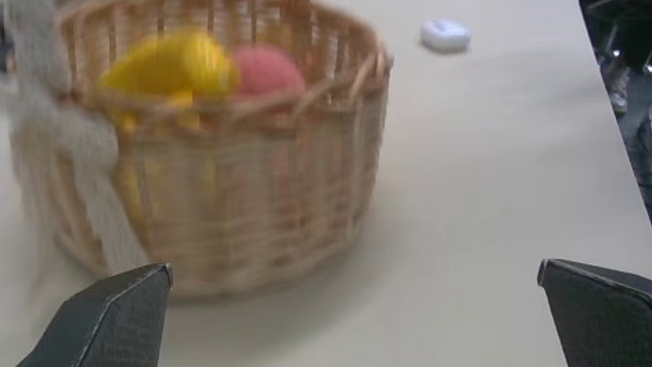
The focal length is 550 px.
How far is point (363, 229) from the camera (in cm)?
31.7
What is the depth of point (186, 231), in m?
0.232
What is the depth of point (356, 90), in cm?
24.0
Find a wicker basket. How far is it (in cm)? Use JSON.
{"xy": [241, 193], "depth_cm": 22.7}
